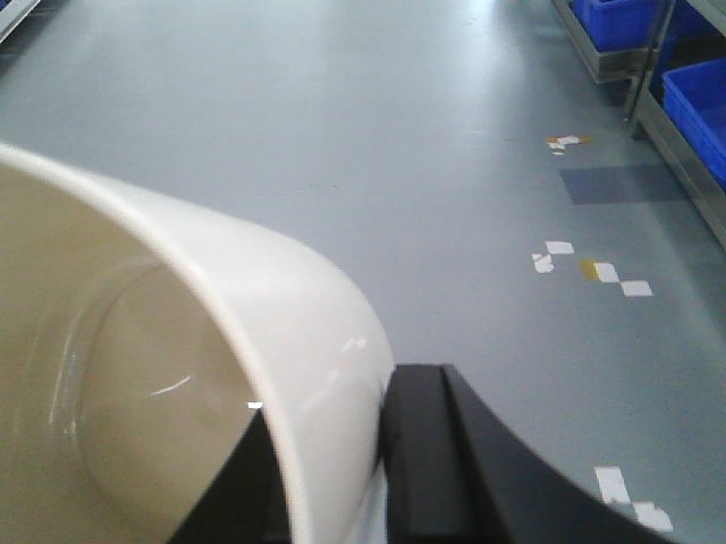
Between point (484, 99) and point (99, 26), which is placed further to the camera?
point (99, 26)

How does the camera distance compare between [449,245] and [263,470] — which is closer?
[263,470]

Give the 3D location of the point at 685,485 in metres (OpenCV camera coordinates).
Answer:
(0.617, 0.444, 1.061)

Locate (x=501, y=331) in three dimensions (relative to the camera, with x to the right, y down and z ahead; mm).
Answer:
(338, 191, 1325)

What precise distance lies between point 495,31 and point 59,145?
5.773 ft

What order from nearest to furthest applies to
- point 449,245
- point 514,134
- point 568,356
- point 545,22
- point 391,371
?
point 391,371 < point 568,356 < point 449,245 < point 514,134 < point 545,22

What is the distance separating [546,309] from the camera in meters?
1.362

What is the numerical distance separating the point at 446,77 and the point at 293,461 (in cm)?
220.1

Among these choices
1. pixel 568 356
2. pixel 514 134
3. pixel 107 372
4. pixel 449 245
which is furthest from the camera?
pixel 514 134

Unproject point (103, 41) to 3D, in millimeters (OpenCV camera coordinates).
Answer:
(-1147, -947, 2560)

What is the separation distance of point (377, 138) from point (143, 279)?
1758 millimetres

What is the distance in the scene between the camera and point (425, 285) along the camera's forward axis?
4.707 feet

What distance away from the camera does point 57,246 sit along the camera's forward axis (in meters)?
0.156

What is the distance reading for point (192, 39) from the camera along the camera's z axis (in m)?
2.517

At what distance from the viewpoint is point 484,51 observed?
7.429ft

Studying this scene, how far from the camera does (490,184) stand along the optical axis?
1695 millimetres

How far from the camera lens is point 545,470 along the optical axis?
0.283 feet

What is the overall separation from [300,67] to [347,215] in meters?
0.927

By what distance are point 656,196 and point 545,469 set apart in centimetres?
174.5

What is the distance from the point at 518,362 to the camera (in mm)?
1266

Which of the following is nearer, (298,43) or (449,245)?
(449,245)

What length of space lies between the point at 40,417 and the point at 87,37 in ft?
9.409

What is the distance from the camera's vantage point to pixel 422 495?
86 mm
